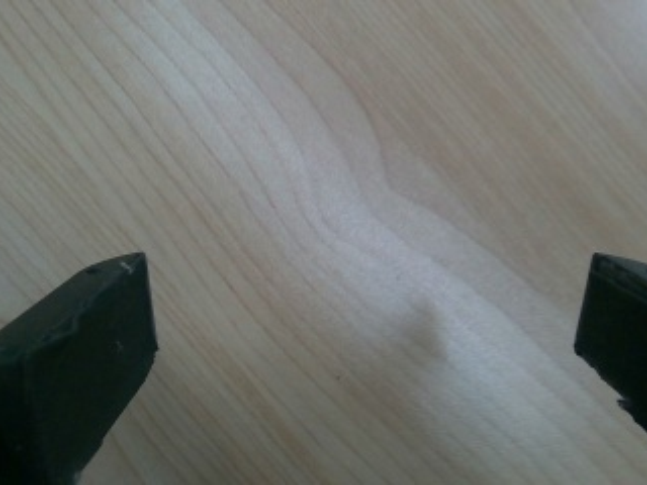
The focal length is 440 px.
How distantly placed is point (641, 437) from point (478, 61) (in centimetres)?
13.8

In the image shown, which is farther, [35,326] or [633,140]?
[633,140]

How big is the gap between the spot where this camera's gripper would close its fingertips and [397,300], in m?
0.034

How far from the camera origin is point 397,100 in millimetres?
153

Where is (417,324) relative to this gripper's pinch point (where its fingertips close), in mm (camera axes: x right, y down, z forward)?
(21, 20, 27)

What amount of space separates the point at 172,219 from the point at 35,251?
0.135ft

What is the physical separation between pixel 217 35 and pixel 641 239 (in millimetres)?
164

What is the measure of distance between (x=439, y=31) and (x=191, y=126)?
0.313ft

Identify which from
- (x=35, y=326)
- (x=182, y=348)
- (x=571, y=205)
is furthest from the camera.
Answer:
(x=571, y=205)

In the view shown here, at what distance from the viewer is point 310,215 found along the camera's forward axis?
0.142 m

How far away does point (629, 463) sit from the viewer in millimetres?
139

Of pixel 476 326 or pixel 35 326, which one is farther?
pixel 476 326

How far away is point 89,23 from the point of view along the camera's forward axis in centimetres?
14.7

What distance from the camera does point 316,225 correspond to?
5.58 inches

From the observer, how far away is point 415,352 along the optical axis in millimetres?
138

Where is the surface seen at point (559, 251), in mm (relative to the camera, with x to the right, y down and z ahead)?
(80, 3, 149)

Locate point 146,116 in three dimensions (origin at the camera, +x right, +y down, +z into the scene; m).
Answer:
(-0.058, -0.041, 0.143)

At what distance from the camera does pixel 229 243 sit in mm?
138

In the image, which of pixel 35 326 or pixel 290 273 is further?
pixel 290 273

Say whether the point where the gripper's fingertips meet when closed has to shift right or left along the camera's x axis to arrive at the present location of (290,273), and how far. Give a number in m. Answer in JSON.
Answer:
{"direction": "left", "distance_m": 0.020}

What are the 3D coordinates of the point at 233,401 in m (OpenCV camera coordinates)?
(-0.027, 0.047, 0.130)

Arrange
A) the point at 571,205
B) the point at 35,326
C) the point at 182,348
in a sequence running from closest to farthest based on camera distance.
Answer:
the point at 35,326 → the point at 182,348 → the point at 571,205

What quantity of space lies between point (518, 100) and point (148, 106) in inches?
5.06

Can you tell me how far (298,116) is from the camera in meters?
0.148

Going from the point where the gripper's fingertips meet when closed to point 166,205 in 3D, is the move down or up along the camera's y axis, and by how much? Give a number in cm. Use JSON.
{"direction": "up", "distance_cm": 1.8}

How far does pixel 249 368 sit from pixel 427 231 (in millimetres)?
71

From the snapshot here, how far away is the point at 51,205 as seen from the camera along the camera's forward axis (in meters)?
0.135
